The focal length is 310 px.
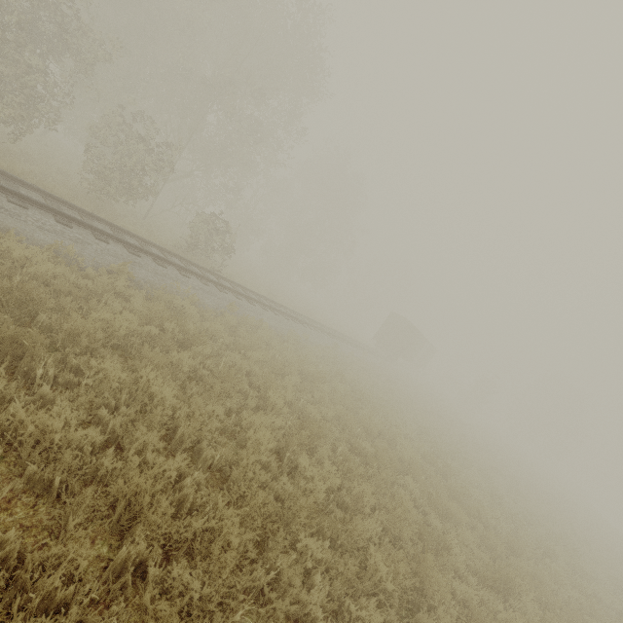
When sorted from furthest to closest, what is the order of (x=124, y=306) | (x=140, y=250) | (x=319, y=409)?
(x=140, y=250)
(x=319, y=409)
(x=124, y=306)

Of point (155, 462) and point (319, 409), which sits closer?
point (155, 462)

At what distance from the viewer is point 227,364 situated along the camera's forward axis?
773cm

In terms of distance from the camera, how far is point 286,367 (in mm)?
10750

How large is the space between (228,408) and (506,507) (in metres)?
12.7

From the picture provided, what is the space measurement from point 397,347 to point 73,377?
105 feet

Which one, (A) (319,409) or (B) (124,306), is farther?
(A) (319,409)

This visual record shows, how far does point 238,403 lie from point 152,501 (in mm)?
3701

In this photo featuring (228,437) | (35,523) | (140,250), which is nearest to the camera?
(35,523)

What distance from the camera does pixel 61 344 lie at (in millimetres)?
5266

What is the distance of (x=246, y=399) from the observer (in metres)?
7.62

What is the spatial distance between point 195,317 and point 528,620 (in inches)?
409

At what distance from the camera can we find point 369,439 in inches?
401

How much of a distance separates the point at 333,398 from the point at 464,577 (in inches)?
233

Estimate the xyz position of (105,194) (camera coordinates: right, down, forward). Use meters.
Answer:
(-9.19, -5.23, 13.90)

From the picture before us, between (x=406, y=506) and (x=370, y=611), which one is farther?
(x=406, y=506)

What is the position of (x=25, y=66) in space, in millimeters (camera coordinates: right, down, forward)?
(-10189, -8731, 11109)

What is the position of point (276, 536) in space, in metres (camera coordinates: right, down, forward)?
(-0.48, 3.12, 4.32)

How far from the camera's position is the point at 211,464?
201 inches

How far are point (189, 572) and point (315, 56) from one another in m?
28.3
